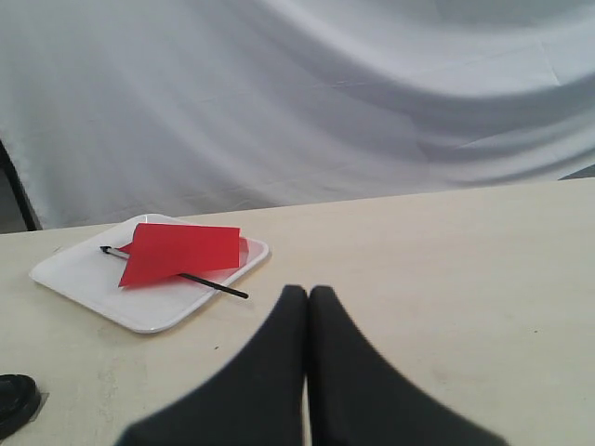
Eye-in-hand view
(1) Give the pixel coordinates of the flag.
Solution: (180, 251)
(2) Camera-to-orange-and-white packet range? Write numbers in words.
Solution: Not in this picture
